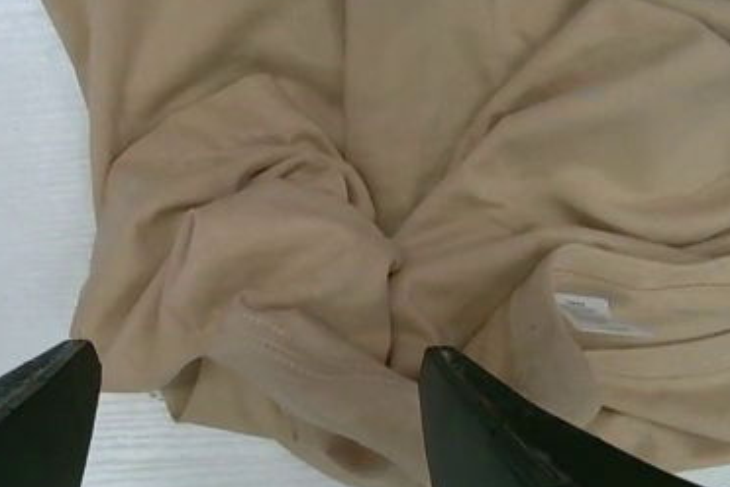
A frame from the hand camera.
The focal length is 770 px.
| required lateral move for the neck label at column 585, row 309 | right |
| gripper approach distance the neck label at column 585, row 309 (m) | 0.09 |
